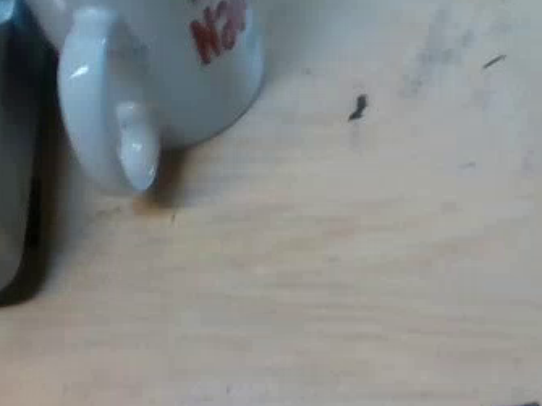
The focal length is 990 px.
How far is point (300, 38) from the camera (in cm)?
42.4
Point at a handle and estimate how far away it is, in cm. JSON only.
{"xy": [109, 115], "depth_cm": 34.7}
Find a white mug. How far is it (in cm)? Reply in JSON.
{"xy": [141, 52], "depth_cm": 35.8}
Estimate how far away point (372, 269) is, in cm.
35.5
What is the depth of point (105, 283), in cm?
38.3
